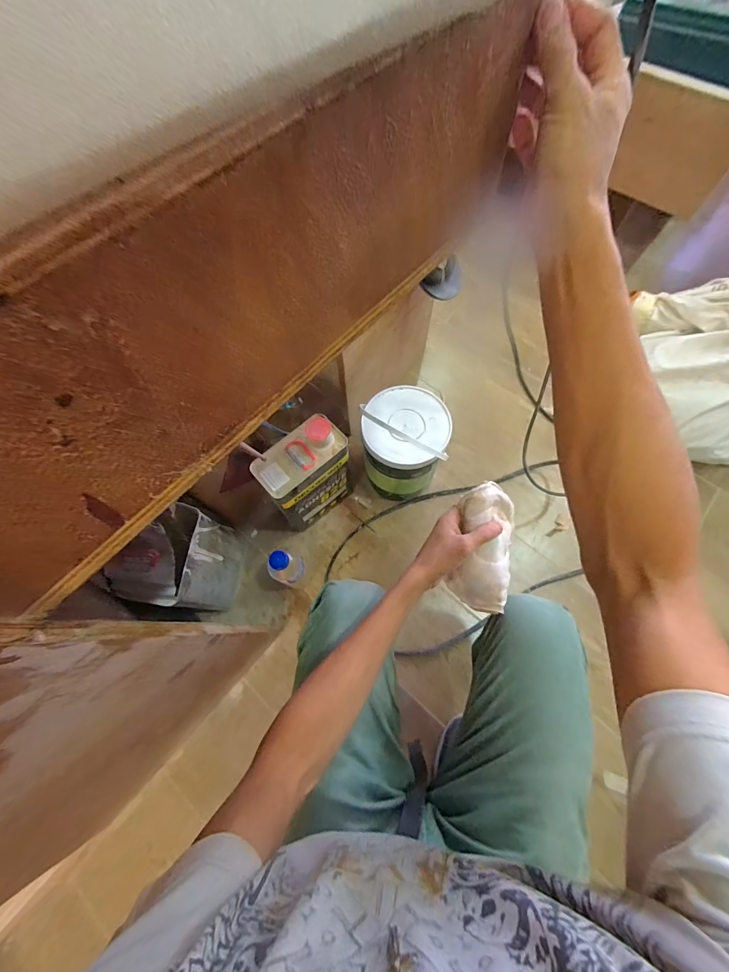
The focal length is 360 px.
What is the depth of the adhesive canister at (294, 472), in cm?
74.8
